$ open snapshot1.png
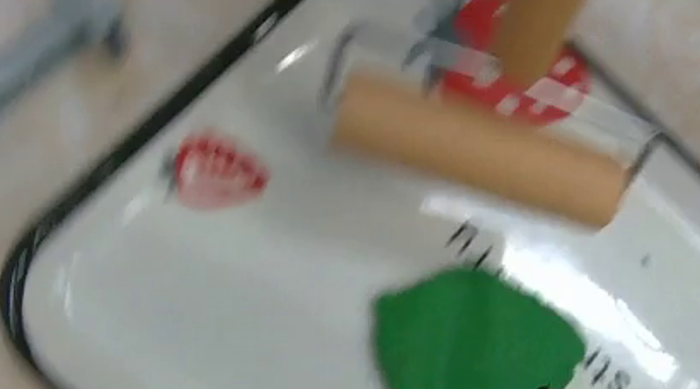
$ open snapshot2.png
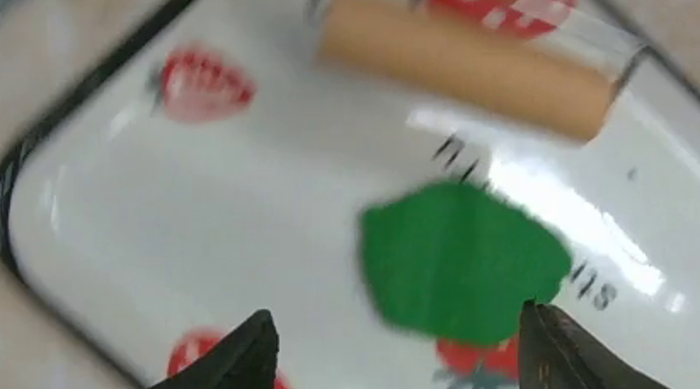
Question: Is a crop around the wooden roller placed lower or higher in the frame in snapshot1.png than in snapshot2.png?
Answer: lower

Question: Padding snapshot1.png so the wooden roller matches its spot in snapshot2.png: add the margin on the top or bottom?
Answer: bottom

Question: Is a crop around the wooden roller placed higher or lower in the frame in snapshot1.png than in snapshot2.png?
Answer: lower

